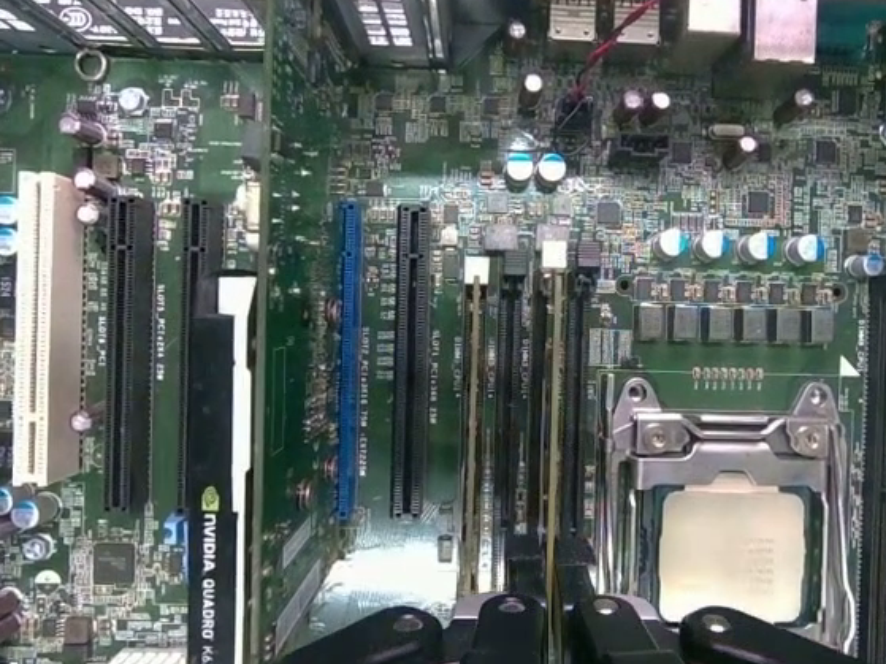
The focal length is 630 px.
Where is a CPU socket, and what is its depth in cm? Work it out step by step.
Location: (729, 526)
Edge pixels: (603, 510), (847, 516)
Size in the image = √((847 - 603)² + (516 - 510)²) = 244 px
True size ≈ 7.5 cm
Depth = focal length · true size / size in the image = 630 · 7.5 / 244 = 19.4 cm
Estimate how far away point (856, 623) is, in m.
0.191
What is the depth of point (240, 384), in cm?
11.7
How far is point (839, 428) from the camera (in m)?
0.190
